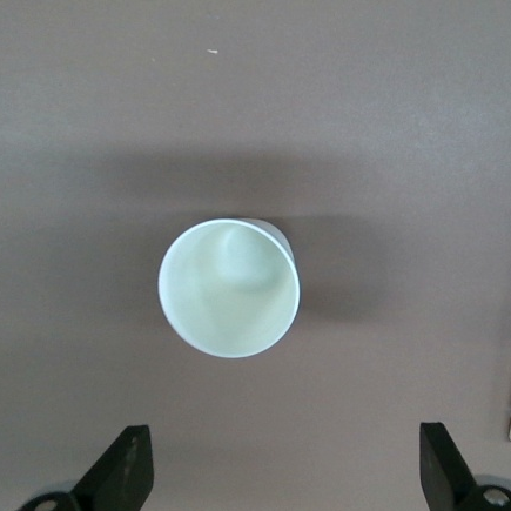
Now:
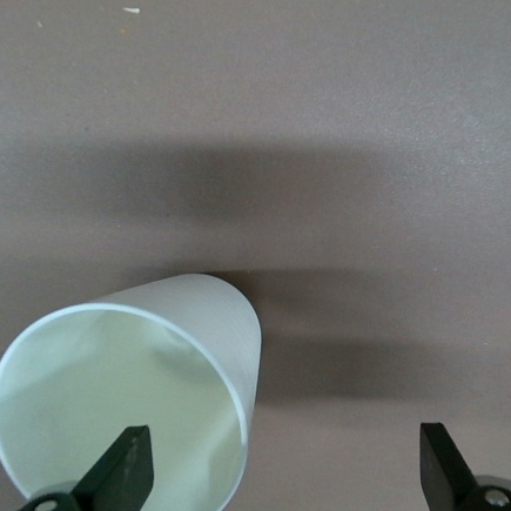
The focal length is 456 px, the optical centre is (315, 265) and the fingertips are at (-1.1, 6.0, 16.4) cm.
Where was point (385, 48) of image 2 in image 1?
[371, 75]
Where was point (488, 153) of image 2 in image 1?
[434, 141]
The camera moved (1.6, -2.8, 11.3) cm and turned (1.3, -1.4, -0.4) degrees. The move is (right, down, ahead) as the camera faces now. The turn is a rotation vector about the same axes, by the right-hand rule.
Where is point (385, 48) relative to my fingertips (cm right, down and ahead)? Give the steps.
In image 1: (371, 75)
Lens distortion: small
With the camera's turn undone = (371, 75) rotated by (-1.3, 1.4, 0.4) degrees = (383, 87)
Disparity in y = 87 - 48 = 39 px
Pixels from centre = 87 - 265 = -178 px
Depth = (focal length * move down - pixels from centre * move ahead) / disparity = (456 * (-2.8) - (-178) * 11.3) / 39 = (-1276.8 - (-2011.4)) / 39 = 734.6 / 39 = 18.8 cm
Right of the camera = (x - centre x) * depth / focal length = (385 - 315) * 18.8 / 456 = 2.9 cm
Down from the camera = (y - centre y) * depth / focal length = (48 - 265) * 18.8 / 456 = -8.9 cm
Offset = (right, down, depth) - fingertips = (2.9, -8.9, 18.8) - (-1.1, 6.0, 16.4) = (4.0, -14.9, 2.4) cm
Between the fingers? no
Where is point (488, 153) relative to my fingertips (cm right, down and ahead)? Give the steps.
In image 1: (434, 141)
Lens distortion: small
With the camera's turn undone = (434, 141) rotated by (-1.3, 1.4, 0.4) degrees = (446, 152)
Disparity in x = 446 - 488 = -42 px
Pixels from centre = 446 - 315 = 131 px
Depth = (focal length * move right - pixels from centre * move ahead) / disparity = (456 * 1.6 - 131 * 11.3) / (-42) = (729.6 - 1480.3) / (-42) = -750.7 / (-42) = 17.9 cm
Right of the camera = (x - centre x) * depth / focal length = (488 - 315) * 17.9 / 456 = 6.8 cm
Down from the camera = (y - centre y) * depth / focal length = (153 - 265) * 17.9 / 456 = -4.4 cm
Offset = (right, down, depth) - fingertips = (6.8, -4.4, 17.9) - (-1.1, 6.0, 16.4) = (7.9, -10.4, 1.5) cm
Between the fingers? no
